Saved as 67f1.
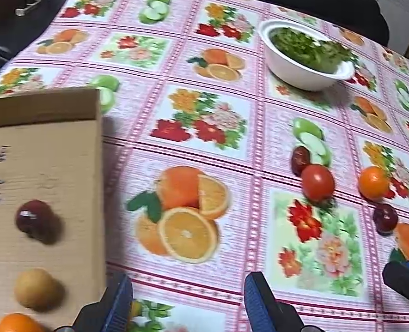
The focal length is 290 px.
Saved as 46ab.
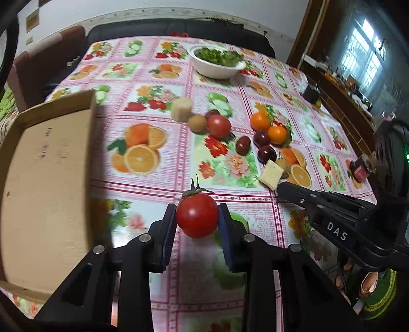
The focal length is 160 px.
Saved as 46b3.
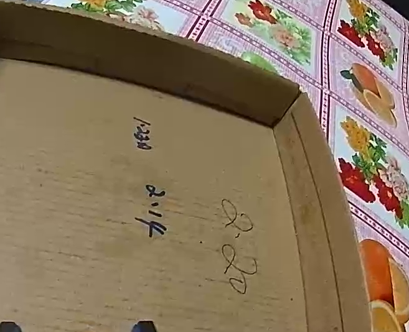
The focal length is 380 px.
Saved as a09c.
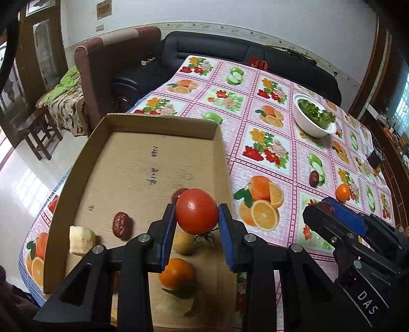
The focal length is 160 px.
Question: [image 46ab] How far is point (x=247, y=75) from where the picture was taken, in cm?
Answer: 39.1

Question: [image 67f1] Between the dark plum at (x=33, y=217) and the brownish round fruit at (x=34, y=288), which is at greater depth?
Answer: dark plum

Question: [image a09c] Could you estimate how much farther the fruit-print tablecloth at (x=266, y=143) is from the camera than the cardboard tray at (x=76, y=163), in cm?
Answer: 11.3

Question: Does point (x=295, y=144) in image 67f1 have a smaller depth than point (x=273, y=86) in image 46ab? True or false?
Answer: True

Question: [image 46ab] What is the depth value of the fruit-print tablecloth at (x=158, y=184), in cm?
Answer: 17.4

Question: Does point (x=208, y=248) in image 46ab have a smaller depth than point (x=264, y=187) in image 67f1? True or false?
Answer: True

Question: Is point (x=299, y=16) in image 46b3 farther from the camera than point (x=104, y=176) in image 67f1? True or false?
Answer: True

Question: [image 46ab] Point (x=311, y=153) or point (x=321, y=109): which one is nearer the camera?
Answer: point (x=311, y=153)

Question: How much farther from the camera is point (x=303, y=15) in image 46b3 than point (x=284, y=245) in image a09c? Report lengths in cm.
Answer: 24.1

